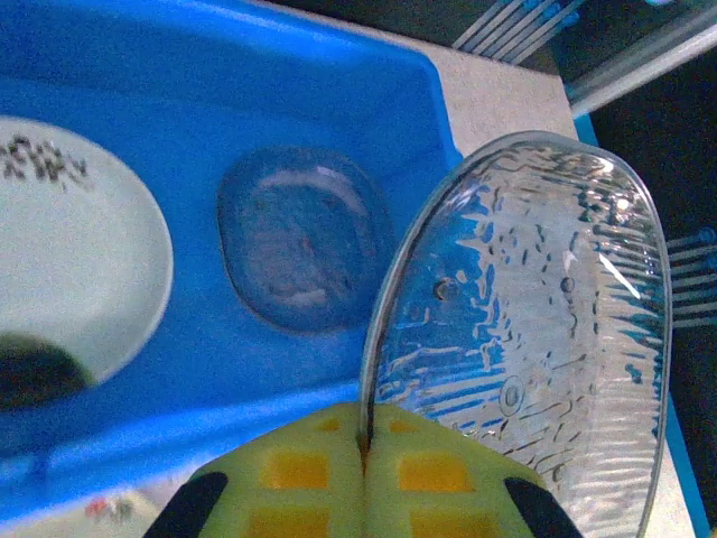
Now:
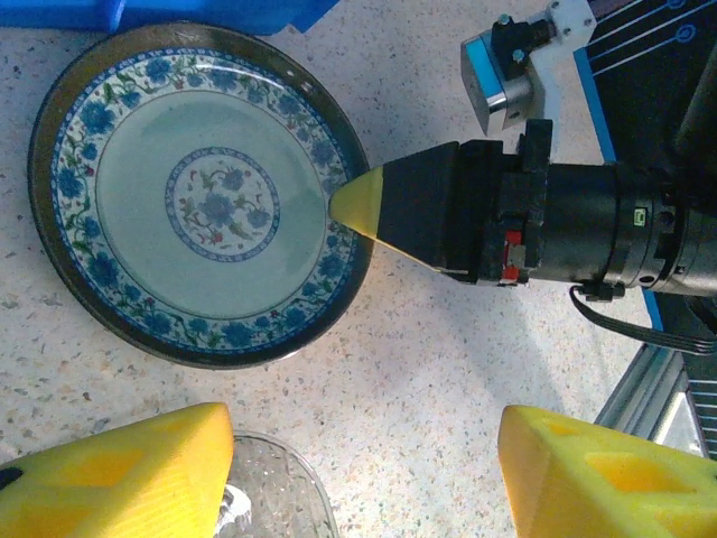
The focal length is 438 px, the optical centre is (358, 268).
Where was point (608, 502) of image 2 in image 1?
on the gripper
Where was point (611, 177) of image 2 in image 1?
moved
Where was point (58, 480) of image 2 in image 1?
on the gripper
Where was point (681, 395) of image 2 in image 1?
out of view
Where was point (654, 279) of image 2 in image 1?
moved
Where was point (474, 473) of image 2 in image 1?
out of view
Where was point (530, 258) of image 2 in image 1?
out of view
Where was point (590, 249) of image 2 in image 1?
out of view
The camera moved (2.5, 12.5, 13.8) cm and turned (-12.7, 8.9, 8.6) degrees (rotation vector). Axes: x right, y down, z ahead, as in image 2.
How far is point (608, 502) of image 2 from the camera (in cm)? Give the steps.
Same point in image 1: it moves with the camera, so can't triangulate
Depth: about 5.6 cm
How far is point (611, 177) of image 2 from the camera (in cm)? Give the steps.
Same point in image 1: it moved, so can't triangulate
Depth: about 18.8 cm
